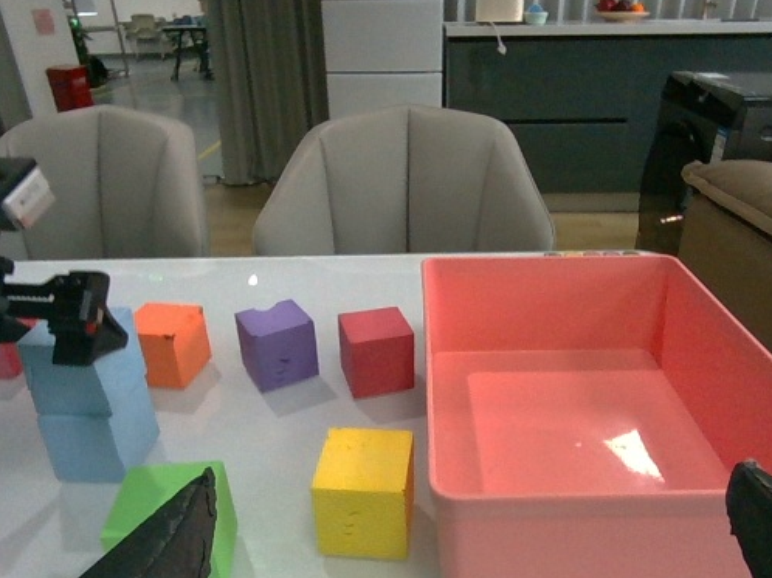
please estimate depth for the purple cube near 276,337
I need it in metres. 0.569 metres
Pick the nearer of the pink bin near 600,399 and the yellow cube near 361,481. The yellow cube
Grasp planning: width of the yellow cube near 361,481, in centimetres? 6.4 centimetres
